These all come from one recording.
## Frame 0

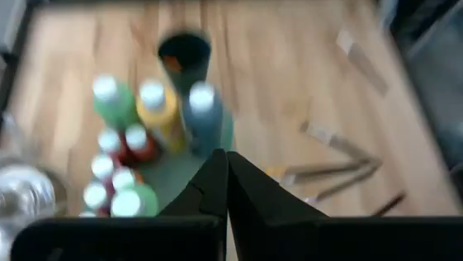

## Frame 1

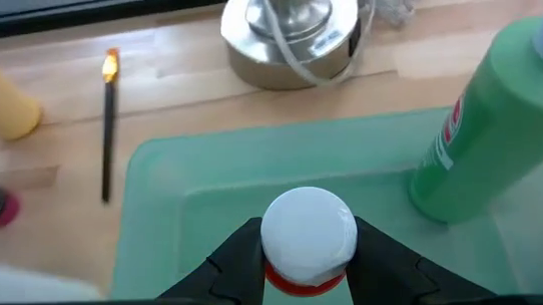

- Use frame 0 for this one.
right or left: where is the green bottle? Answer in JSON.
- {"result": "left"}
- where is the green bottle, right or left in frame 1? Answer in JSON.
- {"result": "right"}
